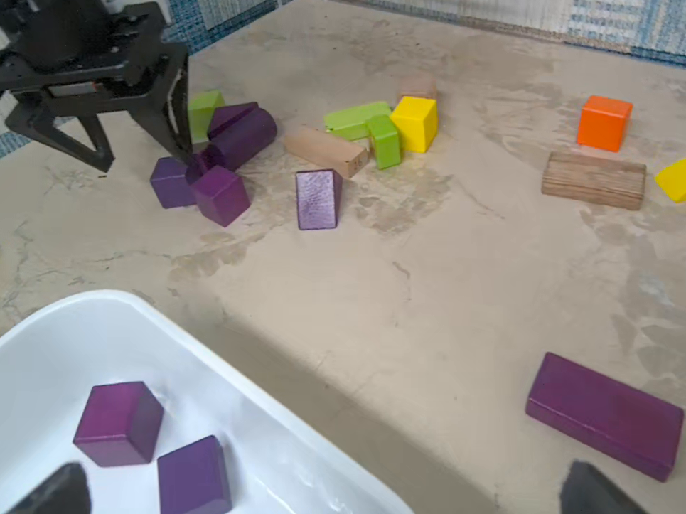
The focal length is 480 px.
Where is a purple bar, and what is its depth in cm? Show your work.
Position in the image: (621, 420)
Opposite edges: (592, 447), (622, 383)
Apparent span = √((622 - 592)² + (447 - 383)²) = 71 px
Actual span ≈ 3.1 cm
Depth = focal length × actual span / apparent span = 480 × 3.1 / 71 = 21.0 cm
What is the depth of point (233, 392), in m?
0.20
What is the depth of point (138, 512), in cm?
23.6
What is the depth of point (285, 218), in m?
0.37
